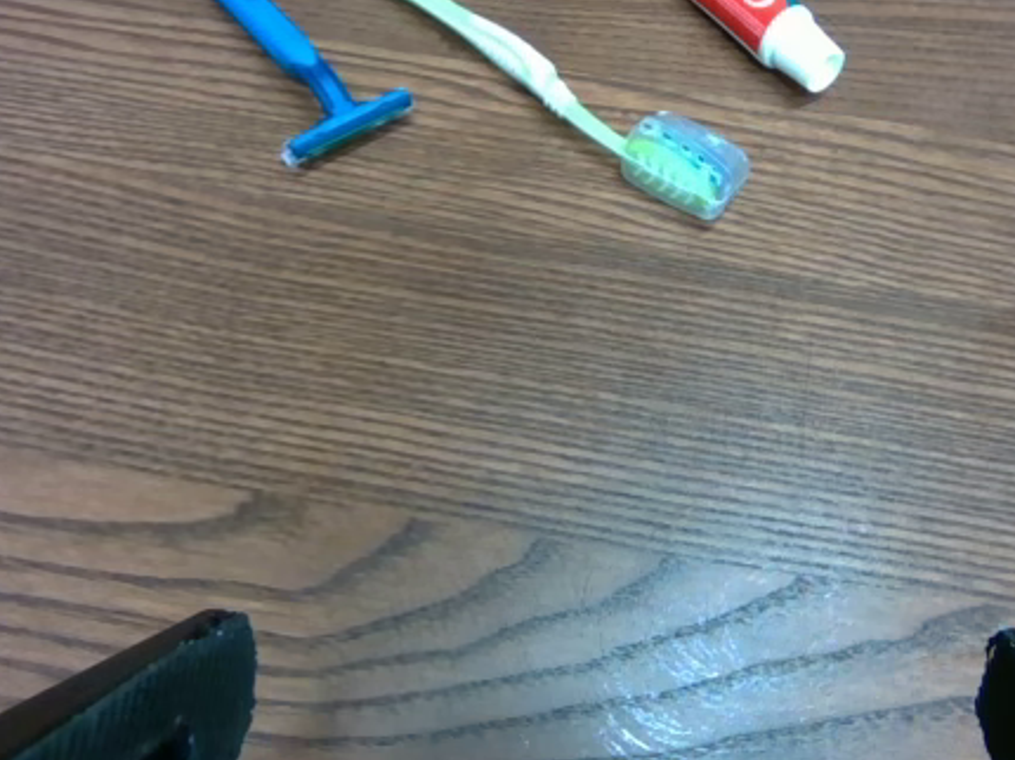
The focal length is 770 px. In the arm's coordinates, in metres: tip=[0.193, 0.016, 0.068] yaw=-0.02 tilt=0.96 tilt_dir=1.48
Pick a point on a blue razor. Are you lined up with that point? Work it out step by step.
Blue razor: pixel (352, 116)
Spot straight below the gripper: (572, 721)
Gap right in the picture ≈ -0.072 m
Gap up in the picture ≈ 0.164 m
Picture right, in the arm's axes = (cos(yaw), sin(yaw)) = (cos(-0.02), sin(-0.02)) = (1.000, -0.020)
Picture up, in the arm's axes = (-sin(yaw), cos(yaw)) = (0.020, 1.000)
Move = gap right * picture right + gap up * picture up = -0.072 * (1.000, -0.020) + 0.164 * (0.020, 1.000) = (-0.069, 0.165) m
Goal = tip + move = (0.193, 0.016) + (-0.069, 0.165) = (0.124, 0.181) m
Distance to move = sqrt((-0.069)^2 + 0.165^2) = 0.179 m
Lined up (within 0.02 m)? 0.179 >= 0.02, so no
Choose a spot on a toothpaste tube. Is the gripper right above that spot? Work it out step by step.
Toothpaste tube: pixel (803, 41)
Spot straight below the gripper: (572, 721)
Gap right in the picture ≈ 0.069 m
Gap up in the picture ≈ 0.208 m
Picture right, in the arm's axes = (cos(yaw), sin(yaw)) = (cos(-0.02), sin(-0.02)) = (1.000, -0.020)
Picture up, in the arm's axes = (-sin(yaw), cos(yaw)) = (0.020, 1.000)
Move = gap right * picture right + gap up * picture up = 0.069 * (1.000, -0.020) + 0.208 * (0.020, 1.000) = (0.073, 0.207) m
Goal = tip + move = (0.193, 0.016) + (0.073, 0.207) = (0.266, 0.223) m
Distance to move = sqrt(0.073^2 + 0.207^2) = 0.219 m
Lined up (within 0.02 m)? 0.219 >= 0.02, so no
